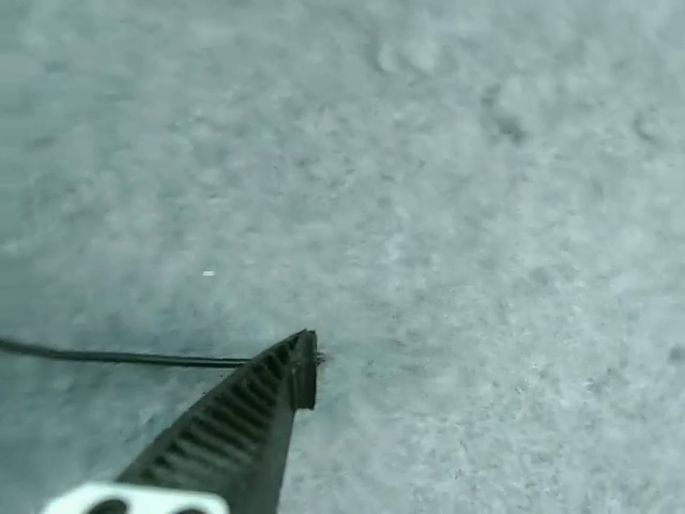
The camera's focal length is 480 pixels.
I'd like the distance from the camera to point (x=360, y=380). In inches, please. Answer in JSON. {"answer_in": 6.9}
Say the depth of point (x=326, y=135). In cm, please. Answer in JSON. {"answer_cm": 17.2}
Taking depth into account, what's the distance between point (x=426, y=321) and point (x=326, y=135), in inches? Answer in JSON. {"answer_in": 3.0}
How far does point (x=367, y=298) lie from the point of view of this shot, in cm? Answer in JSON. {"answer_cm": 17.5}
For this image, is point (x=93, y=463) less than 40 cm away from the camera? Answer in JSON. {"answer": true}
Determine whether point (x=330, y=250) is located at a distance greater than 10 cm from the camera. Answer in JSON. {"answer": true}
